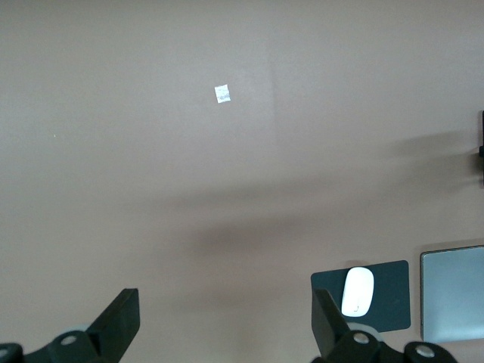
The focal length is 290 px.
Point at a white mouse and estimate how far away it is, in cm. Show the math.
Pixel: (360, 281)
Endpoints: (344, 290), (372, 294)
Span in pixels = √((372 - 344)² + (294 - 290)²) = 28 px
Physical span ≈ 5.8 cm
Distance = focal length · physical span / span in pixels = 290 · 5.8 / 28 = 60.1 cm
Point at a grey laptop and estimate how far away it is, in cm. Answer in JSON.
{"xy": [452, 272], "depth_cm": 60.8}
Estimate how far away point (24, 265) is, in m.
0.60
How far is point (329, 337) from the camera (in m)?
0.12
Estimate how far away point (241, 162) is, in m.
0.56
